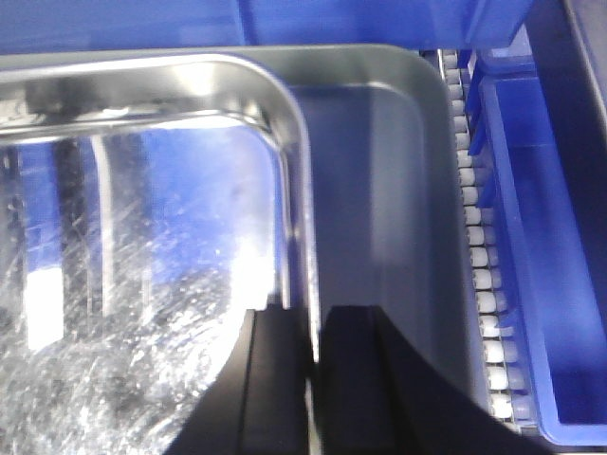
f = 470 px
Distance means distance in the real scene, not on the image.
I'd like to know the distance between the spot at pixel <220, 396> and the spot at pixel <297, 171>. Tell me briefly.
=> Around 93mm.
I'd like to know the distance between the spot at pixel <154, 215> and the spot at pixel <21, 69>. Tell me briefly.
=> Around 75mm.
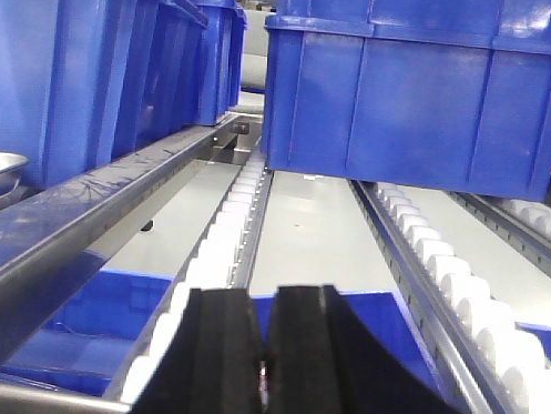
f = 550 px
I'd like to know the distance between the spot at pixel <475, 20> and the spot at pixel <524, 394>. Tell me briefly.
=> Around 432mm.
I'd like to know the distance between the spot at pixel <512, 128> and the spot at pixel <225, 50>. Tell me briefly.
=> Around 526mm.
